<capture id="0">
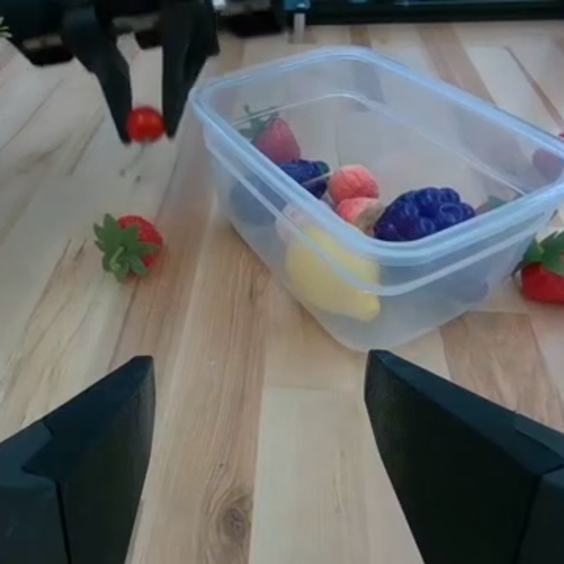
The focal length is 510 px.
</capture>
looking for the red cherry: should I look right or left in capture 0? Left.
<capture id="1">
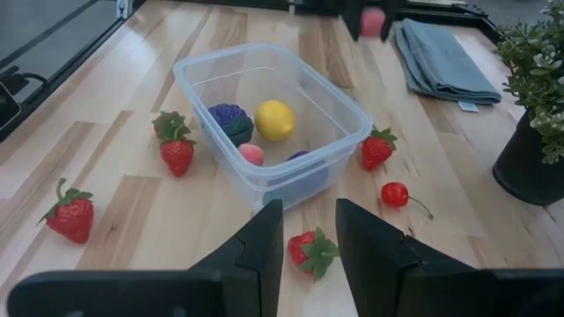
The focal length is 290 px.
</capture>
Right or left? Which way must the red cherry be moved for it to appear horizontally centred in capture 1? Left.
